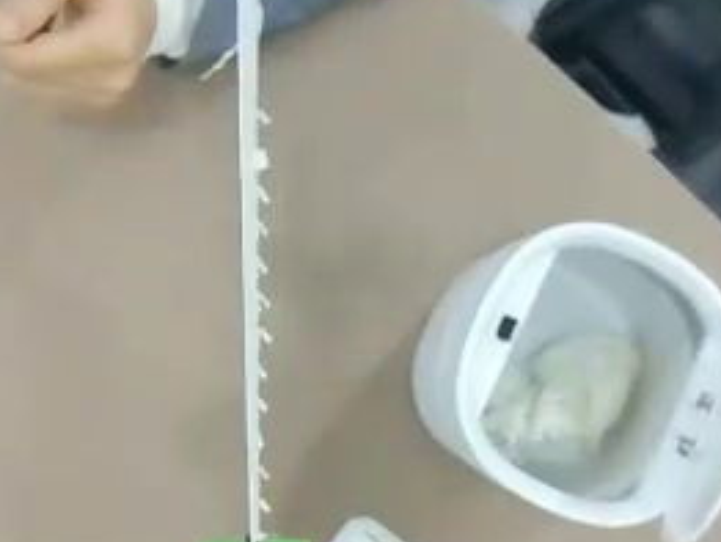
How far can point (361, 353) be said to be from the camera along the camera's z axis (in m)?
0.569

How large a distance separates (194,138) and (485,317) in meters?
0.218

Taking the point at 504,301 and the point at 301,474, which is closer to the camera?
the point at 504,301

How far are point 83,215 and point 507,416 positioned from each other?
0.865 feet

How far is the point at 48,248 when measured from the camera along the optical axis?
0.554 meters

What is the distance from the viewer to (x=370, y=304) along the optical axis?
571 millimetres

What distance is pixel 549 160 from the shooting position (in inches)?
23.19

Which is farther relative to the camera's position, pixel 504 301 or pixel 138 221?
pixel 138 221

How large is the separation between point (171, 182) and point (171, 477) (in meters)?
0.168

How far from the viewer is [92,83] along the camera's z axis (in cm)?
43.7

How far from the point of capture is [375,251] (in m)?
0.574

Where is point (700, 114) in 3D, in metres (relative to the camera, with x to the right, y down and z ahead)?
(0.491, -0.235, 1.387)

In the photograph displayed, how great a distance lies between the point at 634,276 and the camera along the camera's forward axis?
507mm

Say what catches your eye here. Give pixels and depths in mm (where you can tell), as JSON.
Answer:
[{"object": "smooth white paper sheet", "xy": [249, 108]}, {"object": "crumpled white wad", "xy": [565, 397], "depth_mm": 541}, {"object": "round white bin", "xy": [460, 342], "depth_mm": 450}]

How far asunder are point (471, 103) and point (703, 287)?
7.63 inches

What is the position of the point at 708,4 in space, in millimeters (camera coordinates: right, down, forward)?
(426, -335, 1156)

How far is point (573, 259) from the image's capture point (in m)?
0.539
